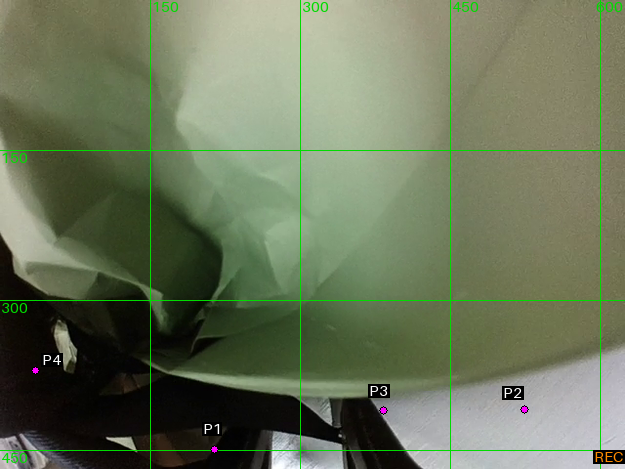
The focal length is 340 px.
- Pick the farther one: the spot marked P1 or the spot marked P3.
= spot marked P3
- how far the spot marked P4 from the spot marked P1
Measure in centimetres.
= 5.2
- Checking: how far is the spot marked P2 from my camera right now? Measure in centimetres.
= 7.5
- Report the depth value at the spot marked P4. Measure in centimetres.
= 6.3
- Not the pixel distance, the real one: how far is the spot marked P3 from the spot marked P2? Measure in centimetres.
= 4.4
